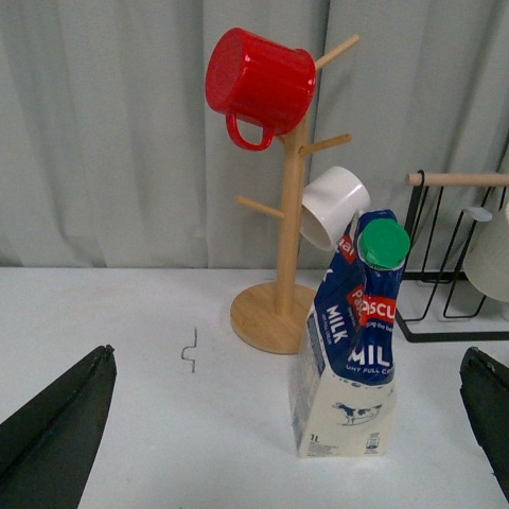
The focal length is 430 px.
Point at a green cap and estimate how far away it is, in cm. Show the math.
Location: (384, 239)
Opposite edges: (360, 238), (409, 248)
Apparent size = √((409 − 360)² + (248 − 238)²) = 50 px
Physical size ≈ 3.0 cm
Depth = focal length × physical size / apparent size = 430 × 3.0 / 50 = 25.8 cm
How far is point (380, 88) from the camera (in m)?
0.450
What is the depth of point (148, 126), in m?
0.470
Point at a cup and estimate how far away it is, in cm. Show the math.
Location: (259, 84)
Opposite edges: (238, 145), (273, 43)
Apparent size = √((273 − 238)² + (145 − 43)²) = 108 px
Physical size ≈ 8.1 cm
Depth = focal length × physical size / apparent size = 430 × 8.1 / 108 = 32.2 cm
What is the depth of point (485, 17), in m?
0.430
